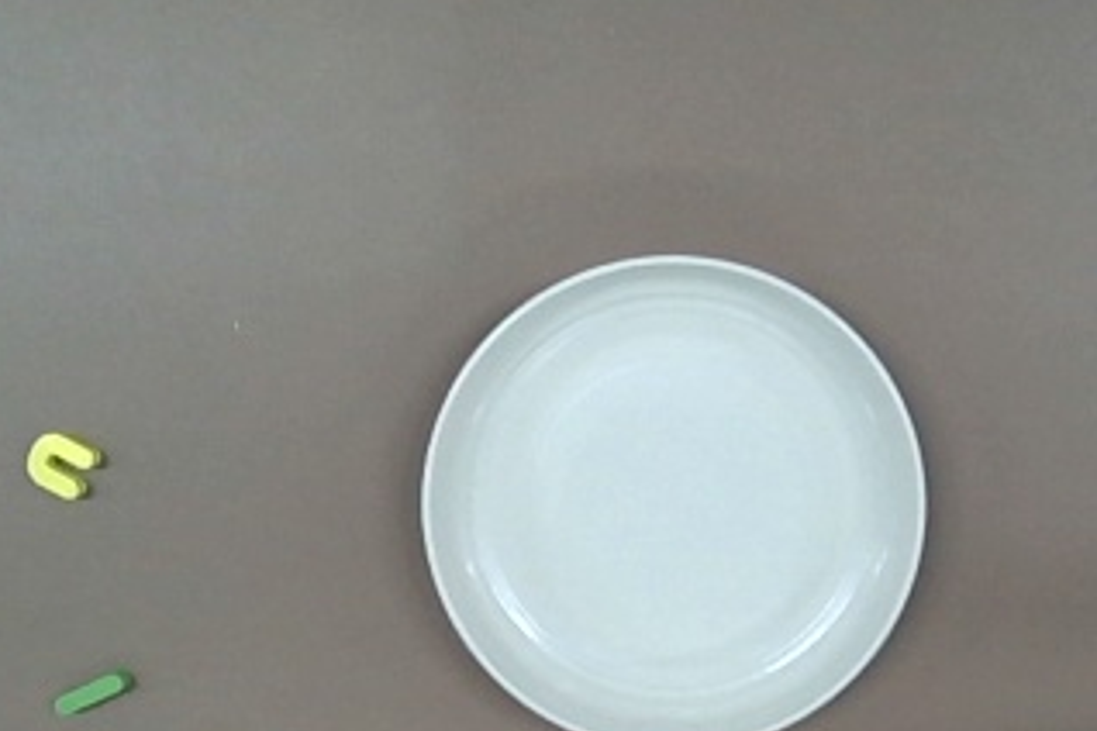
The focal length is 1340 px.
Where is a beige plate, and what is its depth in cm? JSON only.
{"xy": [670, 505], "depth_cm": 54.7}
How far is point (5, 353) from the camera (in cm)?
54.2
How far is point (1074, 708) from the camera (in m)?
0.565
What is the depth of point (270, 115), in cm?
52.4
